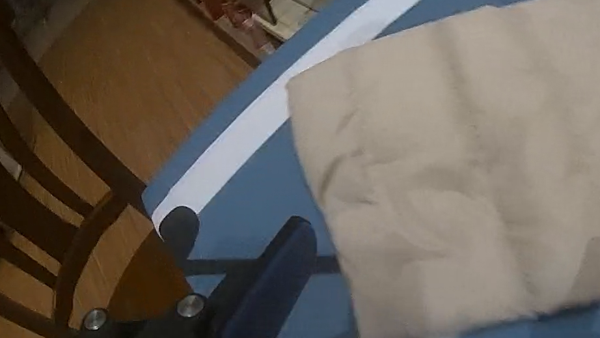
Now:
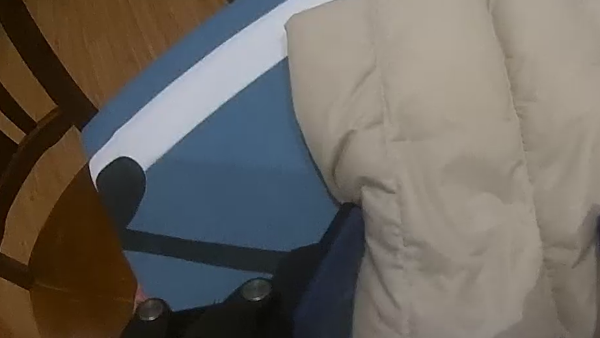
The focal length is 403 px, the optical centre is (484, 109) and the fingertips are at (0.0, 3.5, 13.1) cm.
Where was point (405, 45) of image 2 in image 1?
[375, 90]
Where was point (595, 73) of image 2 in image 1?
[536, 79]
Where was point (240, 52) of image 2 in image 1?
[258, 114]
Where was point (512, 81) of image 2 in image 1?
[465, 100]
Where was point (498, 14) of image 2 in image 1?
[451, 47]
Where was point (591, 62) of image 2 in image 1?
[533, 71]
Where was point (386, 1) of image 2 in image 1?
[360, 56]
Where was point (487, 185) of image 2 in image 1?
[449, 185]
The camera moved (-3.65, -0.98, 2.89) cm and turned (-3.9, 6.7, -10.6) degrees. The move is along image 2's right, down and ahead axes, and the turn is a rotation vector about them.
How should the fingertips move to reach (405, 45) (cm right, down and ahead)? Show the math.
Match in image 1: (375, 90)
Lens distortion: small
Without the rotation = (375, 90) rotated by (3.9, -6.7, 10.6) degrees = (330, 36)
Disparity in x = 330 - 405 = -75 px
Pixels from centre = 330 - 484 = -154 px
Depth = (focal length * move right - pixels from centre * move ahead) / disparity = (403 * (-3.65) - (-154) * 2.89) / (-75) = (-1470.95 - (-445.06)) / (-75) = -1025.89 / (-75) = 13.7 cm
Right of the camera = (x - centre x) * depth / focal length = (405 - 484) * 13.7 / 403 = -2.7 cm
Down from the camera = (y - centre y) * depth / focal length = (45 - 109) * 13.7 / 403 = -2.2 cm
Offset = (right, down, depth) - fingertips = (-2.7, -2.2, 13.7) - (0.0, 3.5, 13.1) = (-2.7, -5.7, 0.6) cm
Between the fingers? no
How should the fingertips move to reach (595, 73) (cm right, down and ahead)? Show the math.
Match in image 1: (536, 79)
Lens distortion: small
Without the rotation = (536, 79) rotated by (3.9, -6.7, 10.6) degrees = (496, 58)
Disparity in x = 496 - 595 = -99 px
Pixels from centre = 496 - 484 = 12 px
Depth = (focal length * move right - pixels from centre * move ahead) / disparity = (403 * (-3.65) - 12 * 2.89) / (-99) = (-1470.95 - 34.68) / (-99) = -1505.63 / (-99) = 15.2 cm
Right of the camera = (x - centre x) * depth / focal length = (595 - 484) * 15.2 / 403 = 4.2 cm
Down from the camera = (y - centre y) * depth / focal length = (73 - 109) * 15.2 / 403 = -1.4 cm
Offset = (right, down, depth) - fingertips = (4.2, -1.4, 15.2) - (0.0, 3.5, 13.1) = (4.2, -4.9, 2.1) cm
Between the fingers? no
